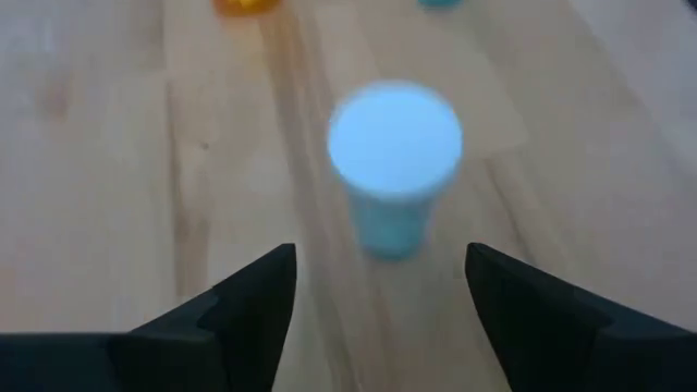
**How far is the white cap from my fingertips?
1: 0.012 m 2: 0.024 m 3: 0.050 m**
3

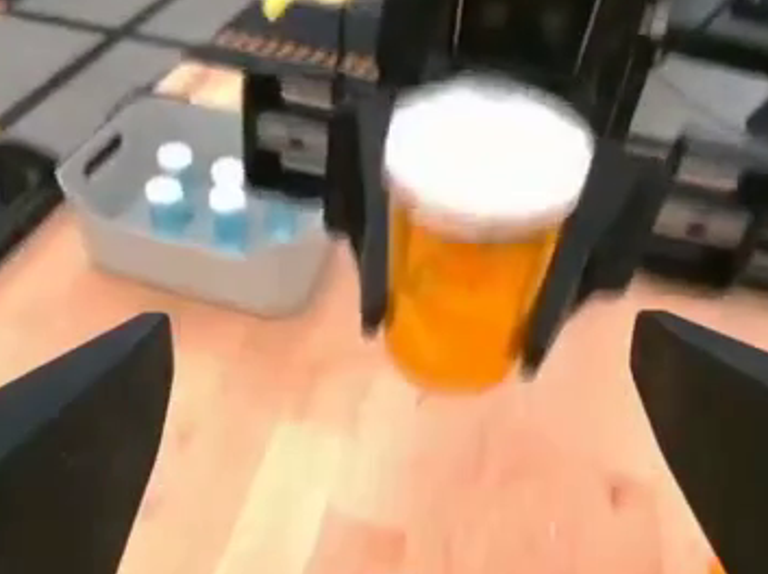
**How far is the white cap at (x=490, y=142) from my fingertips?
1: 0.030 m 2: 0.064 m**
2

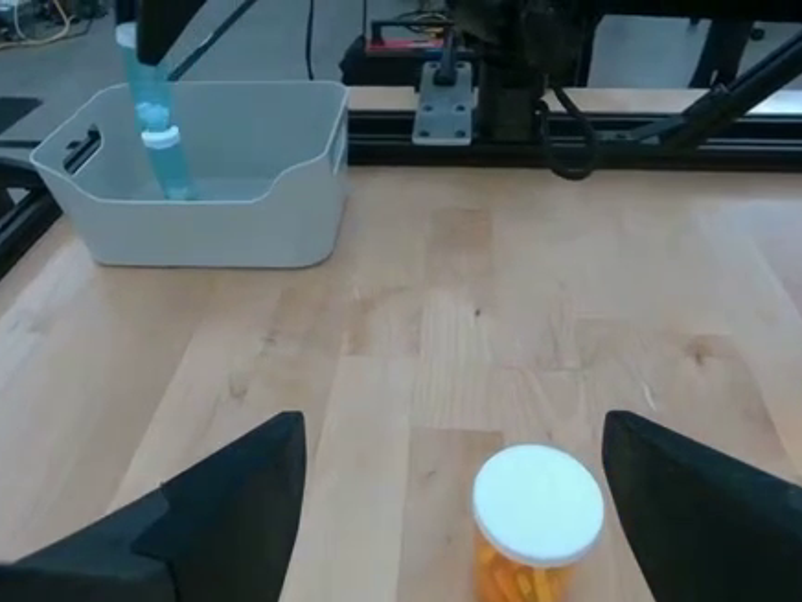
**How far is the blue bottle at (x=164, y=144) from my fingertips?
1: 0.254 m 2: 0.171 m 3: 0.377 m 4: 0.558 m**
3

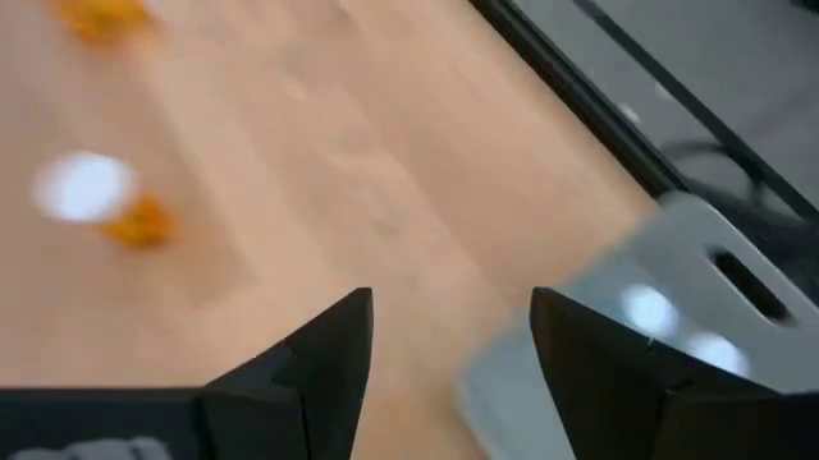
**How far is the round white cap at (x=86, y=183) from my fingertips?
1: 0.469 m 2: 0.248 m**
2

